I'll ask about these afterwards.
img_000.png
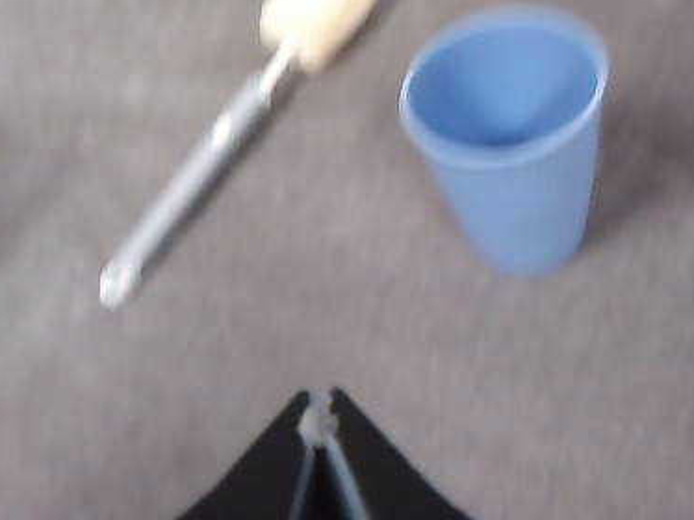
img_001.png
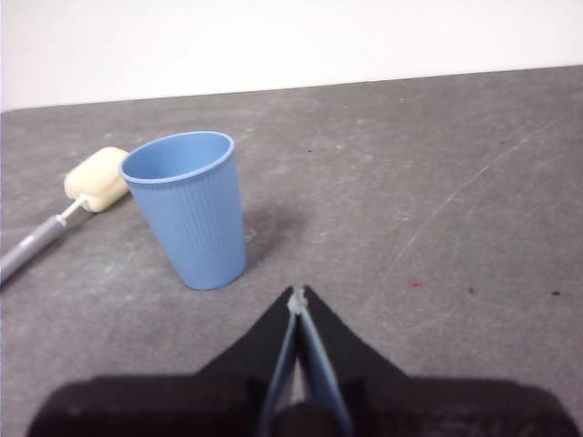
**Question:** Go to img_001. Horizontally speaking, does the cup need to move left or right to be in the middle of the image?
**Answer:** right

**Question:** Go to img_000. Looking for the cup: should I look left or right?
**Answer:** right

